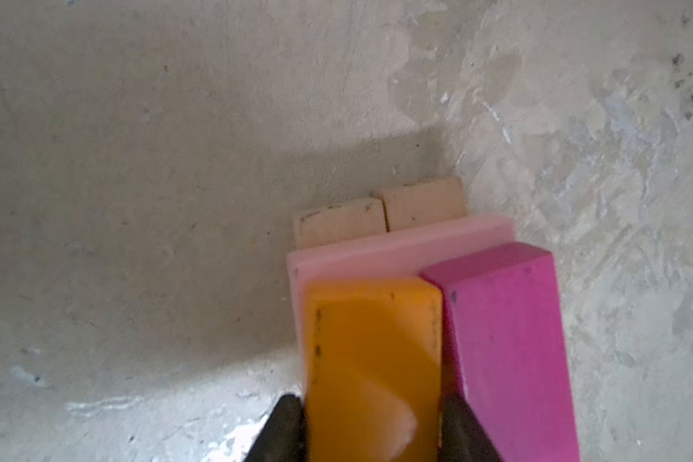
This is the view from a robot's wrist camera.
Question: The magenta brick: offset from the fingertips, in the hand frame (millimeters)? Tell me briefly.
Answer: Roughly 31 mm right, 10 mm up and 10 mm forward.

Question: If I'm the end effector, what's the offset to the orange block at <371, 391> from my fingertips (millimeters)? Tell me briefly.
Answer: I'd say 1 mm right, 13 mm up and 2 mm back.

